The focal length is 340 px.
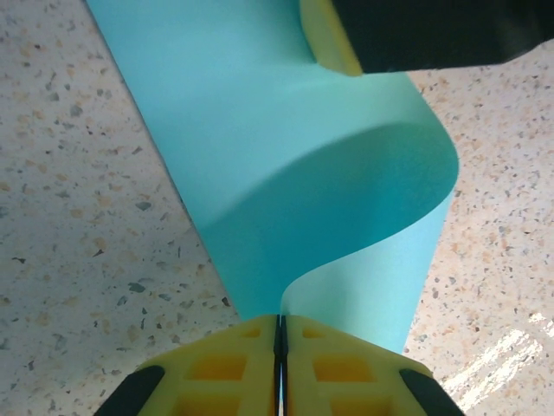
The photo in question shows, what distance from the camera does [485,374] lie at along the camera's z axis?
0.146 meters

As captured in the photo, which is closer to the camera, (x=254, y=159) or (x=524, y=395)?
(x=254, y=159)

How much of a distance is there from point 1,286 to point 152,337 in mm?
47

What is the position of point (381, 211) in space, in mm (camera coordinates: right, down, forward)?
(38, 2, 123)

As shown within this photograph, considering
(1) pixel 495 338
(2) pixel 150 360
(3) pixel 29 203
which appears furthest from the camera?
(1) pixel 495 338

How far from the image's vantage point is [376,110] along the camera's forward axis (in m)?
0.127

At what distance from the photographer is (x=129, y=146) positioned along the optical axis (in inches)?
4.21

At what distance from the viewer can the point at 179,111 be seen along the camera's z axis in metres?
0.111

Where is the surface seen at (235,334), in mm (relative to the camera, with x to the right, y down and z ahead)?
(-9, 29, 77)

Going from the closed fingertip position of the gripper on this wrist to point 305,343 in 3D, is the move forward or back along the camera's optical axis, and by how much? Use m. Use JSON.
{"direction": "back", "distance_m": 0.021}

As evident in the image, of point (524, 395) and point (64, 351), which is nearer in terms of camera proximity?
point (64, 351)

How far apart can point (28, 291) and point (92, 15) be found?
8.7 cm

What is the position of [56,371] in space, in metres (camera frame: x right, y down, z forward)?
(-0.068, 0.051, 0.103)

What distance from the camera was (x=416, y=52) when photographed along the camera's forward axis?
0.076 m

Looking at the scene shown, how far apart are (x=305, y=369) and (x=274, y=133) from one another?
80 mm

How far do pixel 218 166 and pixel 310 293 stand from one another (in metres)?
0.051

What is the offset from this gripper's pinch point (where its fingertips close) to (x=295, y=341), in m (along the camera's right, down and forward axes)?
(0.003, -0.005, -0.020)

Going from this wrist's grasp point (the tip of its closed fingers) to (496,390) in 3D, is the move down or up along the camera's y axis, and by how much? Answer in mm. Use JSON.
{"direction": "down", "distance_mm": 47}

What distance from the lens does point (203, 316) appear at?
11.4 cm

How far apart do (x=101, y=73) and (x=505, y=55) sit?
0.354ft

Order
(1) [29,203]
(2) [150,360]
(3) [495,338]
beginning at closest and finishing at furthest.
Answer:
(2) [150,360] → (1) [29,203] → (3) [495,338]

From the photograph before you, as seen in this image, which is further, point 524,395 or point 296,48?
point 524,395

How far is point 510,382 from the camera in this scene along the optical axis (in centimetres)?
14.9

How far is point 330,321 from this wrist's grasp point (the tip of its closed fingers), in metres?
0.019

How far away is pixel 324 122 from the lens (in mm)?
123

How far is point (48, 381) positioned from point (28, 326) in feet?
0.060

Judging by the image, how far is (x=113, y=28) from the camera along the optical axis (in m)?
0.105
